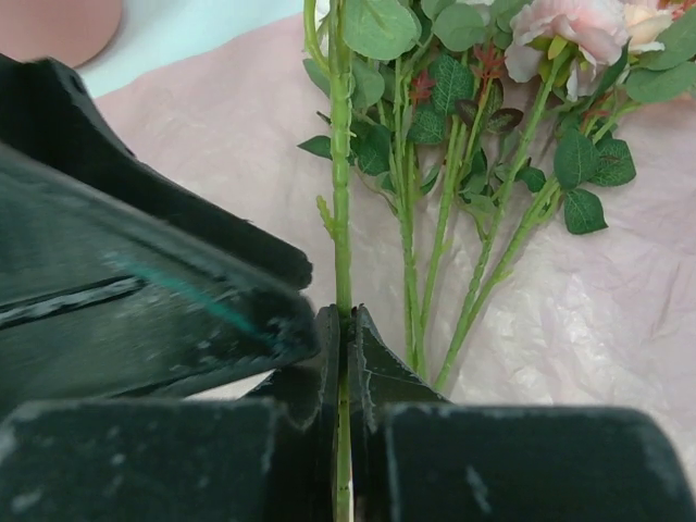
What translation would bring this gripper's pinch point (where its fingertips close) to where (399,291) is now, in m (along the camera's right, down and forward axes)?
(0.037, 0.004, 0.178)

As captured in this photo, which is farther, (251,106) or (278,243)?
(251,106)

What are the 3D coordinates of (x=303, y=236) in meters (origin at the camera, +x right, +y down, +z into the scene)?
(-0.032, -0.018, 0.347)

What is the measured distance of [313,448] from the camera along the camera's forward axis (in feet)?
0.148

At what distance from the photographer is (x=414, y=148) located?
342mm

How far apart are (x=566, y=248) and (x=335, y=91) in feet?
0.796

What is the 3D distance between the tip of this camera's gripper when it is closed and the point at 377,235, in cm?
19.8

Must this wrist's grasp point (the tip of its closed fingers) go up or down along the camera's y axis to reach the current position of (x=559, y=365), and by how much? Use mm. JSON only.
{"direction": "down", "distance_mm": 50}

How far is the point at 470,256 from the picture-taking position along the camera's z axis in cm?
32.8

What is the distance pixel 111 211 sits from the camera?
8.6 centimetres

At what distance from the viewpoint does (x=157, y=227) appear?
0.089 meters

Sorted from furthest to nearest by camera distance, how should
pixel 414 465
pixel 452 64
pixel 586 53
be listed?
pixel 452 64
pixel 586 53
pixel 414 465

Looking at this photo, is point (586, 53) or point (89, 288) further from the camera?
point (586, 53)

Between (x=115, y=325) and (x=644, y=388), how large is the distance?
306 millimetres

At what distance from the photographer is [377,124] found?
321 millimetres

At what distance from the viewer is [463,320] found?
29.3cm

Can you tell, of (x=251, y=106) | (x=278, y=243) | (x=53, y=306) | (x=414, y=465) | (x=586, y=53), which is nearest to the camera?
(x=414, y=465)

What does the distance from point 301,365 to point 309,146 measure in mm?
244

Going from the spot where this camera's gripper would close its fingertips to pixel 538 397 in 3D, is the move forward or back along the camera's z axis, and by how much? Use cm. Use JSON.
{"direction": "forward", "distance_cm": 14.7}

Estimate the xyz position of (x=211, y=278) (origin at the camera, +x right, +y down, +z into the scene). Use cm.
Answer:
(-2.6, 0.3, 9.1)

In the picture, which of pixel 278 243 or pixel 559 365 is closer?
pixel 278 243

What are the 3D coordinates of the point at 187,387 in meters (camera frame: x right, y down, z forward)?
(-0.031, 0.025, 0.092)

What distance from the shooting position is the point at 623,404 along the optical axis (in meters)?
0.285

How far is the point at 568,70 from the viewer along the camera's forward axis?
317mm

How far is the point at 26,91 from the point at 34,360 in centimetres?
10.7

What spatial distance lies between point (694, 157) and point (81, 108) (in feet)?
1.293

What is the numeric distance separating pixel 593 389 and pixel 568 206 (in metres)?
0.124
